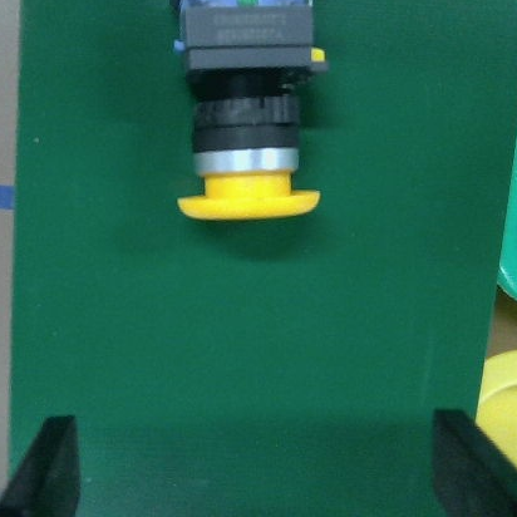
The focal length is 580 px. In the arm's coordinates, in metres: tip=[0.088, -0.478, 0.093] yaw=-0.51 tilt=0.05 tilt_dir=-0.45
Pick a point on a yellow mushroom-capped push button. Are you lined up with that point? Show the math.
Yellow mushroom-capped push button: pixel (249, 196)
Spot straight below the gripper: (241, 389)
Offset right in the picture ≈ 0.001 m
Offset up in the picture ≈ 0.064 m
Picture right, in the arm's axes = (cos(yaw), sin(yaw)) = (cos(-0.51), sin(-0.51)) = (0.873, -0.488)
Picture up, in the arm's axes = (-sin(yaw), cos(yaw)) = (0.488, 0.873)
Move = offset right · picture right + offset up · picture up = 0.001 · (0.873, -0.488) + 0.064 · (0.488, 0.873) = (0.032, 0.055) m
Target = tip + move = (0.088, -0.478) + (0.032, 0.055) = (0.120, -0.423) m
Length of the move = √(0.032² + 0.055²) = 0.064 m
Lined up (within 0.02 m)? 0.064 ≥ 0.02, so no
